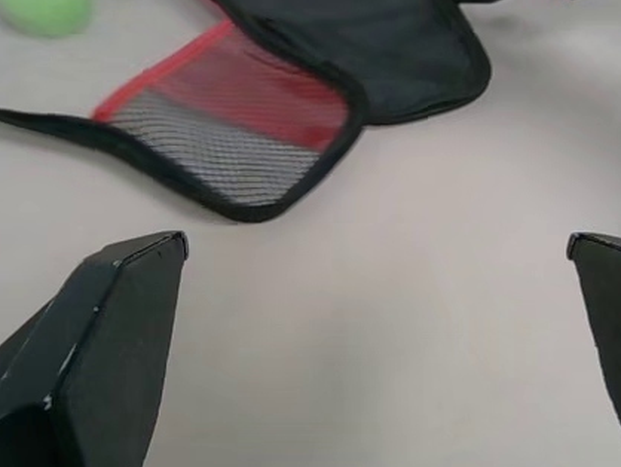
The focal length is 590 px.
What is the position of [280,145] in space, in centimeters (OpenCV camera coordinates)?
(-1.5, -4.6, 30.4)

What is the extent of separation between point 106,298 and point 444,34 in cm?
38.8

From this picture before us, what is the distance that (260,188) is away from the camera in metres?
0.279

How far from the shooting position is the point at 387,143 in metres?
0.326

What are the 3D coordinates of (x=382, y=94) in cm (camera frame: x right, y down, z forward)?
(4.4, -8.4, 35.0)

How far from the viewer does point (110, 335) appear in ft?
0.232

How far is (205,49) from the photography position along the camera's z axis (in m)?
0.352

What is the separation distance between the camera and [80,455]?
0.210 ft

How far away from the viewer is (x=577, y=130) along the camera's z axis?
1.174 ft

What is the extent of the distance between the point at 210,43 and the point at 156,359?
30.4 centimetres

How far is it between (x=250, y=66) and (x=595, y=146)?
0.711ft

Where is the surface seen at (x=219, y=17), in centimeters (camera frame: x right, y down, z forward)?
(-6.2, -14.7, 39.1)

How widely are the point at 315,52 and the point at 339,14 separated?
6.1 centimetres

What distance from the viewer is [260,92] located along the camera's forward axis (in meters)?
0.334

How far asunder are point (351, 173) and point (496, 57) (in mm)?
178

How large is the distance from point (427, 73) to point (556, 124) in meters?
0.088

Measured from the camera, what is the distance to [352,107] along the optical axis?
0.326 m

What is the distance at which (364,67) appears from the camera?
367 millimetres
